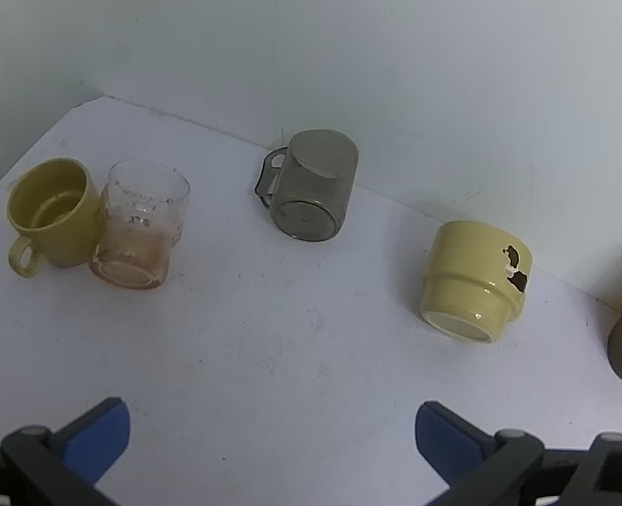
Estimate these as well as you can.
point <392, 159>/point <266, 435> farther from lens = point <392, 159>
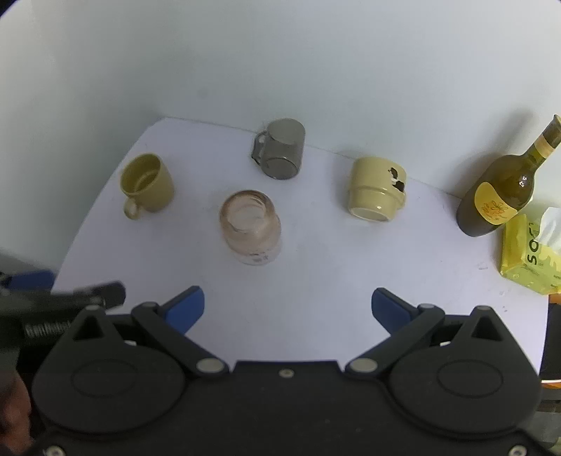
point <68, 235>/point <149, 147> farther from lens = point <68, 235>
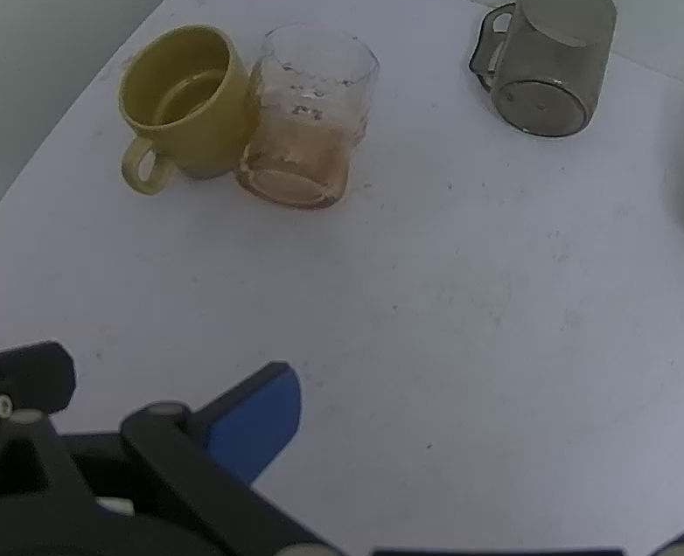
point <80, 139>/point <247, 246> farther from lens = point <80, 139>
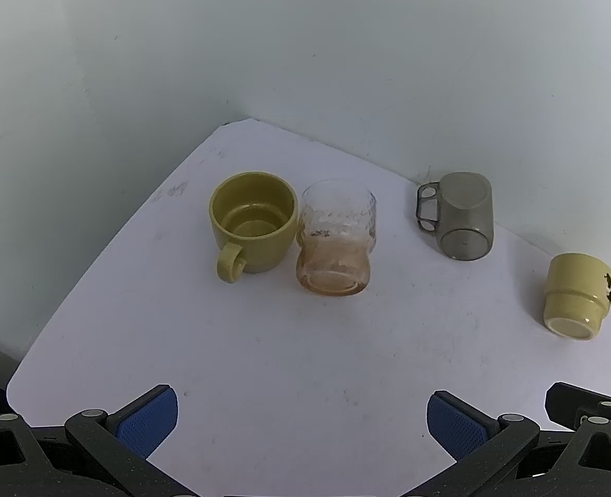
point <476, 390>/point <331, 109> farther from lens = point <331, 109>
